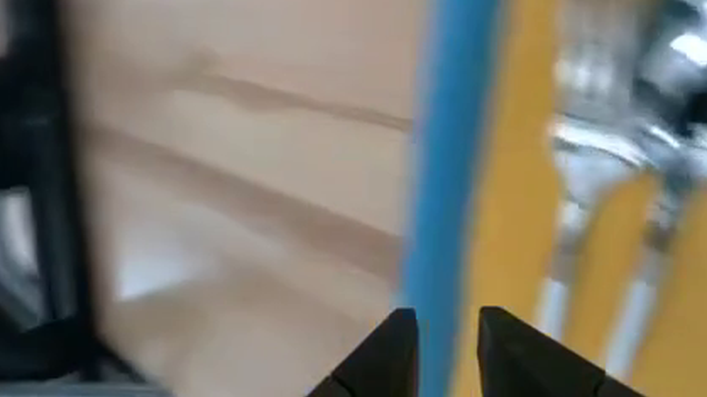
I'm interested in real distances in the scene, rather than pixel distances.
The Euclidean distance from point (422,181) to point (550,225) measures 4 centimeters.
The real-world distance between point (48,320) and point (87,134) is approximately 16 centimeters.
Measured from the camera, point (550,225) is 16 centimeters away.
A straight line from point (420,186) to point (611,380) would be 11 centimeters long.
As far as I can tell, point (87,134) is 38 centimeters from the camera.
